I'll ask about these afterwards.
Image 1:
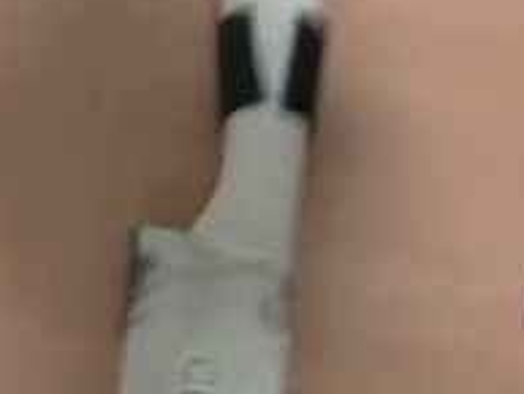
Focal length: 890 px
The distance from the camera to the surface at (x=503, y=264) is 27.8 centimetres.
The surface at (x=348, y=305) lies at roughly 26.7 centimetres from the camera.
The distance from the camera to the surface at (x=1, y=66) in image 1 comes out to 28.8 centimetres.
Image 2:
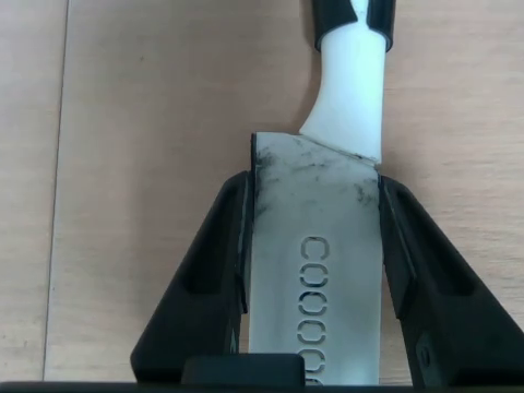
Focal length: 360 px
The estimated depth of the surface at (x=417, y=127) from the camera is 15.5 centimetres.
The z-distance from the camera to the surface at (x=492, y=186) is 15.0 centimetres.
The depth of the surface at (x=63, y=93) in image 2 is 17.0 centimetres.
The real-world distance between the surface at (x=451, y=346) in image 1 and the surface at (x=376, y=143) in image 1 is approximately 6.8 centimetres.
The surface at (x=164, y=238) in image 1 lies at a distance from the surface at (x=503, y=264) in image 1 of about 10.2 centimetres.
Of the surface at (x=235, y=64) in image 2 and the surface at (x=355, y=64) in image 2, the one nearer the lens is the surface at (x=355, y=64) in image 2.
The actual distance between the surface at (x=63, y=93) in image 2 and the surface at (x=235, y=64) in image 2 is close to 7.9 centimetres.
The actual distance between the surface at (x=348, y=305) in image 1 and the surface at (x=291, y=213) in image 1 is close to 3.2 centimetres.
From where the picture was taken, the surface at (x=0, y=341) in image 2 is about 15.2 centimetres away.
